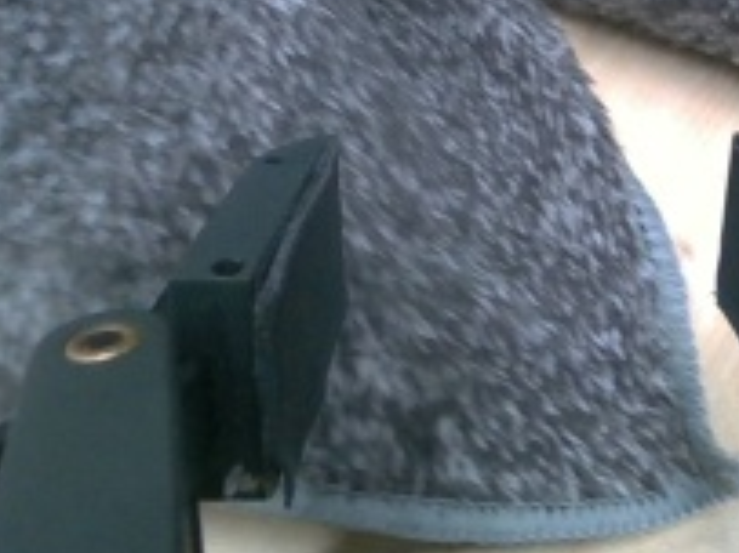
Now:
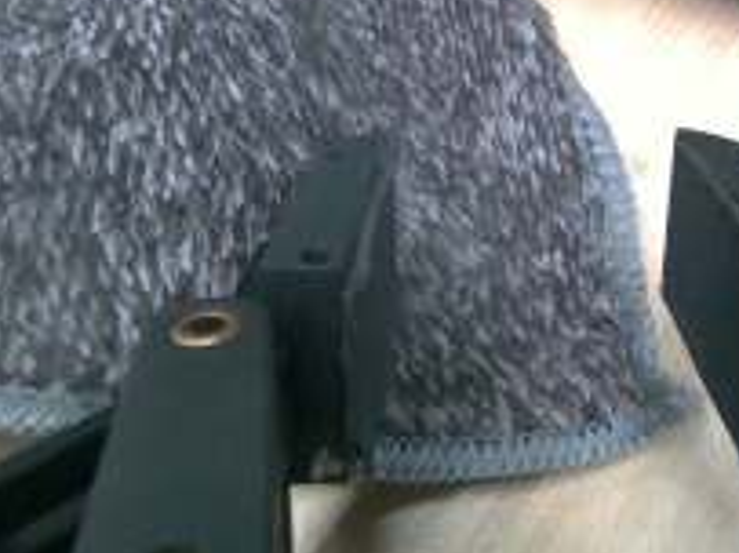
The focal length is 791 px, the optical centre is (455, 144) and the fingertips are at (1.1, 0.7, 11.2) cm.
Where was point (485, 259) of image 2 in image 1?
[550, 335]
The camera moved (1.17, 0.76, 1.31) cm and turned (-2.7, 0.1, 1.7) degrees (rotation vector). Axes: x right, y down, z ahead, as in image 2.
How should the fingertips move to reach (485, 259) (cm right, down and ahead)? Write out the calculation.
Match in image 1: (550, 335)
Lens distortion: small
With the camera's turn undone = (550, 335) rotated by (2.7, -0.1, -1.7) degrees = (553, 293)
Parallax in x = 553 - 485 = 68 px
Pixels from centre = 553 - 455 = 98 px
Depth = (focal length * move right - pixels from centre * move ahead) / parallax = (791 * 1.17 - 98 * 1.31) / 68 = (925.47 - 128.38) / 68 = 797.09 / 68 = 11.7 cm
Right of the camera = (x - centre x) * depth / focal length = (485 - 455) * 11.7 / 791 = 0.4 cm
Down from the camera = (y - centre y) * depth / focal length = (259 - 144) * 11.7 / 791 = 1.7 cm
Offset = (right, down, depth) - fingertips = (0.4, 1.7, 11.7) - (1.1, 0.7, 11.2) = (-0.7, 1.0, 0.5) cm
If I closed now, would that point be between the fingertips? maybe
